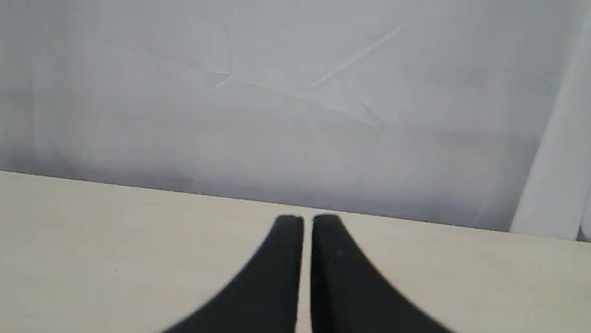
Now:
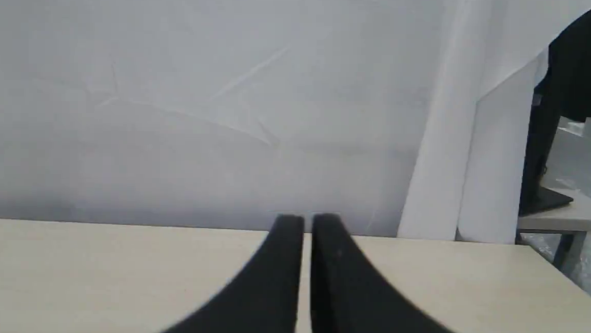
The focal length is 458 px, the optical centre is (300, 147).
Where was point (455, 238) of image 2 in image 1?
[577, 238]
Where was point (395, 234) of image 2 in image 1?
[507, 229]
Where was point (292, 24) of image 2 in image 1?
[406, 4]
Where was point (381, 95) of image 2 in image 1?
[500, 80]
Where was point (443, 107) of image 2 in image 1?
[573, 95]
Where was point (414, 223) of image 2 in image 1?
[530, 220]
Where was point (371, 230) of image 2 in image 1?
[480, 223]
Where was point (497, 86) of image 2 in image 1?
out of view
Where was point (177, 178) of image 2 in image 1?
[283, 158]
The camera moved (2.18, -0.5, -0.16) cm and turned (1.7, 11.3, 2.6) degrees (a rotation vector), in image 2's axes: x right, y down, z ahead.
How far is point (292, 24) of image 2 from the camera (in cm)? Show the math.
In image 1: (406, 4)
Lens distortion: small
With the camera's turn undone = (406, 4) rotated by (-1.7, -11.3, -2.6) degrees = (307, 20)
Disparity in x = 307 - 292 = 15 px
Pixels from centre = 307 - 300 = 7 px
Depth = (focal length * move right - pixels from centre * move ahead) / disparity = (458 * 2.18 - 7 * (-0.16)) / 15 = (998.44 - (-1.12)) / 15 = 999.56 / 15 = 66.6 cm
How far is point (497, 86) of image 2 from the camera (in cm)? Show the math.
In image 1: out of view, so can't triangulate
Depth ~ 67.3 cm
